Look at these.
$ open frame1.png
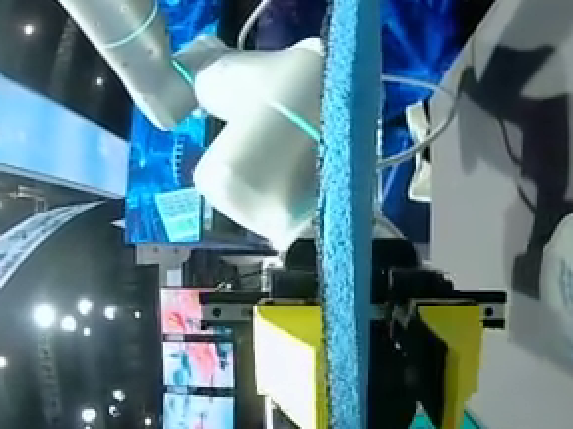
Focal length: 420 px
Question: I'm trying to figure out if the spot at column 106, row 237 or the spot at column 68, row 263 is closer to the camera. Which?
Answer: the spot at column 68, row 263

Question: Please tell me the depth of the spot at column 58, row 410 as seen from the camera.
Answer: 4.59 m

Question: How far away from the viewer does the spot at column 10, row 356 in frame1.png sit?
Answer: 4.04 m

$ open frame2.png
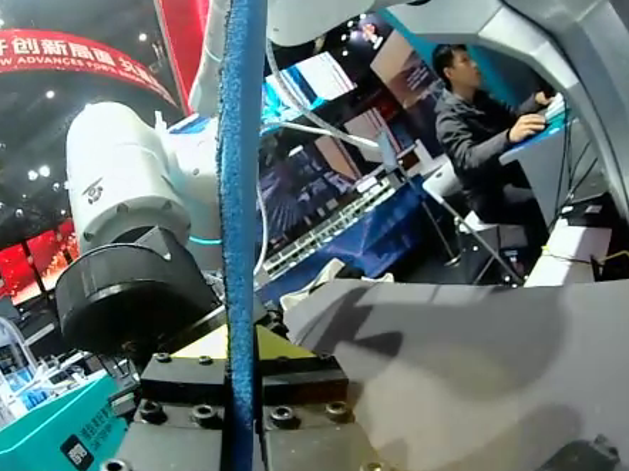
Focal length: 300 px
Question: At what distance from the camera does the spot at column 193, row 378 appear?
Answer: 0.07 m

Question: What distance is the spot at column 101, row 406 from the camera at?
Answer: 0.40 m

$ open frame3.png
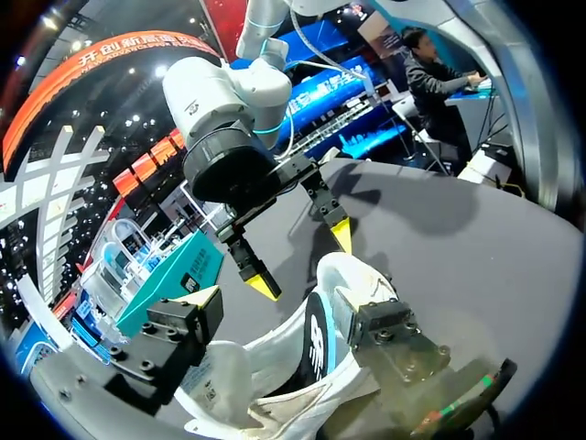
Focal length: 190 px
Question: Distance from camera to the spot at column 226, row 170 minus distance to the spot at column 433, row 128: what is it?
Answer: -0.83 m

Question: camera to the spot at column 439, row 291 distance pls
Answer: 0.15 m

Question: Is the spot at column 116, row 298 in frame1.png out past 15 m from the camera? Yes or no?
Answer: no

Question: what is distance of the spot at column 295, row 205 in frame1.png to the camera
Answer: 0.33 m

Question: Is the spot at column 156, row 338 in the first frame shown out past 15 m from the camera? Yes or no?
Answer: no

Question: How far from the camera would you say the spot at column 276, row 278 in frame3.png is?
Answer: 0.38 m

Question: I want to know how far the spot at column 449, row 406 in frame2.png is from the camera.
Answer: 0.21 m

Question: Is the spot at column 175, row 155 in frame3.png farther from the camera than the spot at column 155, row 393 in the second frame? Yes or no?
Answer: yes

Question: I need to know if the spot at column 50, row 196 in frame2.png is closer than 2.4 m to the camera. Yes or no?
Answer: no

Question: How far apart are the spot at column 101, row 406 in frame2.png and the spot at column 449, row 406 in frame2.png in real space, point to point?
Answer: 0.57 m

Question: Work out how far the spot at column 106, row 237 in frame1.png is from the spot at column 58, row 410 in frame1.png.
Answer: 2.57 m

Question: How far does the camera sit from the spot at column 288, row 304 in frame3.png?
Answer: 0.29 m

